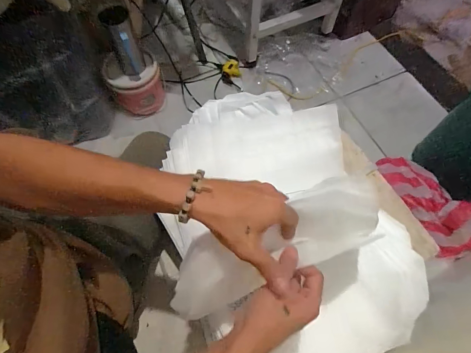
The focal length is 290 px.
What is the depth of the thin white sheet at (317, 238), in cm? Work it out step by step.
Endpoints: (175, 291), (378, 204)
Physical size ≈ 29.8 cm
Apparent size = √((378 − 175)² + (291 − 204)²) = 221 px
Depth = focal length × physical size ÷ apparent size = 290 × 29.8 ÷ 221 = 39.1 cm
